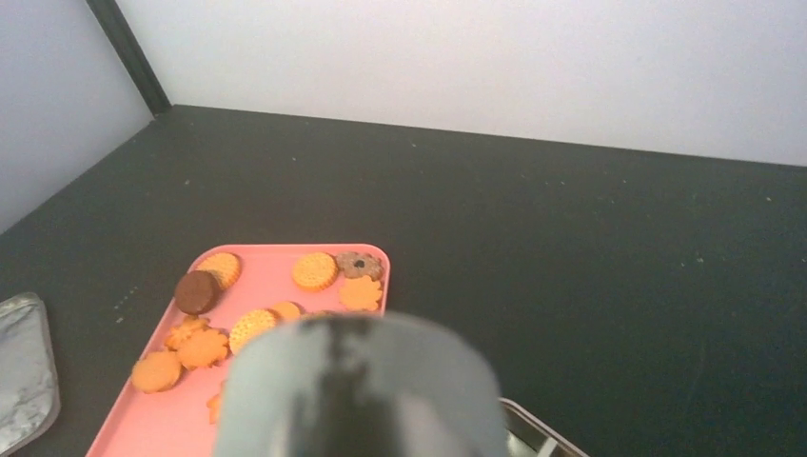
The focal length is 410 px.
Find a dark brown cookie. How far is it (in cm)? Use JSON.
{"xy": [197, 292], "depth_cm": 40.4}
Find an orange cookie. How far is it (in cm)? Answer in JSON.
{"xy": [315, 271], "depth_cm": 42.2}
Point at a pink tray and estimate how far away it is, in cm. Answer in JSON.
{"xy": [155, 424], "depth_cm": 33.7}
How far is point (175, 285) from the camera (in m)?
0.447
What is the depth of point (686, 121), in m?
0.517
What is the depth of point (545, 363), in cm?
34.2
